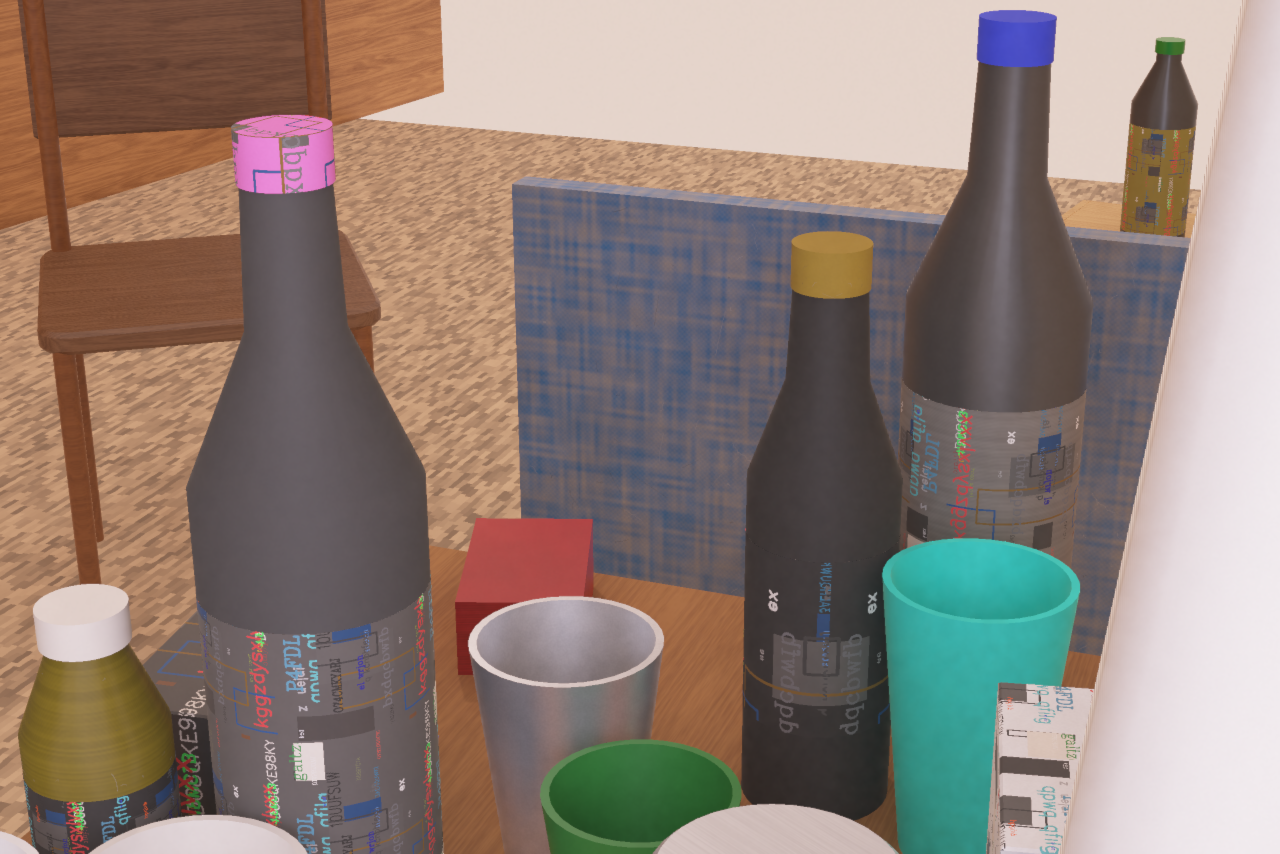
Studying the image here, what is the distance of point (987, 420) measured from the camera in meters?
0.784

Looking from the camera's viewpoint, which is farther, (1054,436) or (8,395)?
(8,395)

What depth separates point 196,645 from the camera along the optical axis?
763mm

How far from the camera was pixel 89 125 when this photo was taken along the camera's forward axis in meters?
2.773

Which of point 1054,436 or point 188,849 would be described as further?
point 1054,436

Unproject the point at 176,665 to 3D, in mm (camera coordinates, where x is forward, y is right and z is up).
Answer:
(748, -177, -91)

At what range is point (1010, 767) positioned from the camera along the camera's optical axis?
53.5cm

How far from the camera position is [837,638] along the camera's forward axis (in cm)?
74.5

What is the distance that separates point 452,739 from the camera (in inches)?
33.01

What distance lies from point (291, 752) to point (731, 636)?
0.342 meters

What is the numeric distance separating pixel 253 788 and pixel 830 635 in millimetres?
231

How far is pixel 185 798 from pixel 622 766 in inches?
6.66

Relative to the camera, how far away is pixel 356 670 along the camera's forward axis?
0.614 metres

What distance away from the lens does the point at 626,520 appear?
1207 millimetres

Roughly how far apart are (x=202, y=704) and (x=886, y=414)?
513 millimetres

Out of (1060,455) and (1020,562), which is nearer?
(1020,562)

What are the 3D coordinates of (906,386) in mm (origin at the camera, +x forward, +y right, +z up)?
(811, 111, 17)
